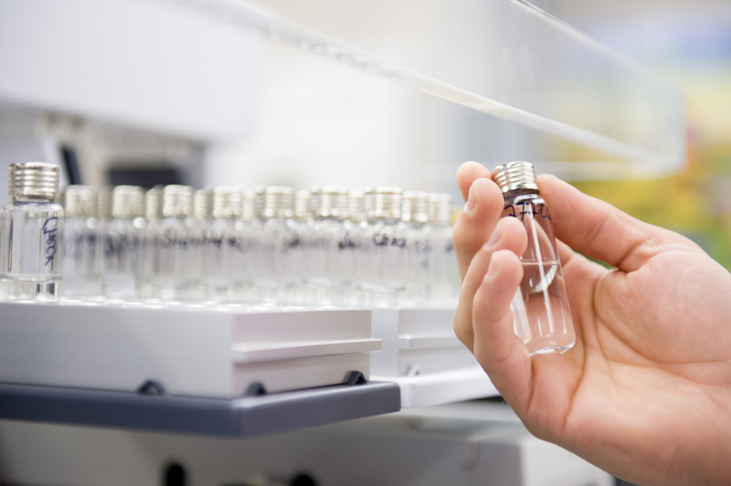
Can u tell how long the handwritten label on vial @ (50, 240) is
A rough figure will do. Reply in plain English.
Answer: The span of the handwritten label on vial @ (50, 240) along its longest direction is 2 centimetres.
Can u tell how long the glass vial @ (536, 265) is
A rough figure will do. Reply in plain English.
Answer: The span of the glass vial @ (536, 265) along its longest direction is 7 centimetres.
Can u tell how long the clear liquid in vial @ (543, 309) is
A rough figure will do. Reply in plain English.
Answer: The span of the clear liquid in vial @ (543, 309) along its longest direction is 3 centimetres.
